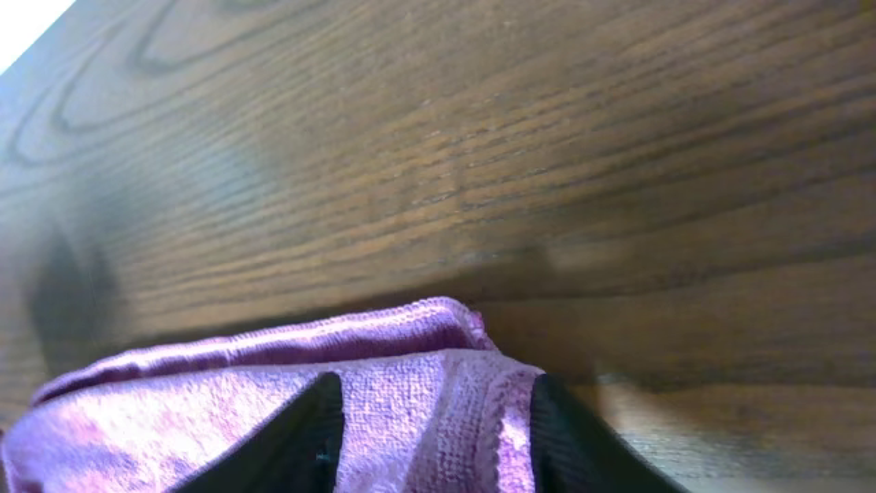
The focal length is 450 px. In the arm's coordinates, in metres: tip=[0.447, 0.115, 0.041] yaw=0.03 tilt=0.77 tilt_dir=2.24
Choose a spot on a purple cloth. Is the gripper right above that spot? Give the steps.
Purple cloth: at (132, 419)
Where the gripper would land: (469, 395)
Offset right in the image ≈ -0.175 m
Offset up in the image ≈ -0.028 m
Image right, in the arm's axes = (cos(yaw), sin(yaw)) = (cos(0.03), sin(0.03)) = (1.000, 0.030)
Image up, in the arm's axes = (-sin(yaw), cos(yaw)) = (-0.030, 1.000)
Move = offset right × image right + offset up × image up = -0.175 × (1.000, 0.030) + (-0.028) × (-0.030, 1.000) = (-0.174, -0.033) m
Goal = tip + move = (0.447, 0.115) + (-0.174, -0.033) = (0.273, 0.082) m
Distance to move = √((-0.174)² + (-0.033)²) = 0.177 m
Lined up (within 0.02 m)? 0.177 ≥ 0.02, so no
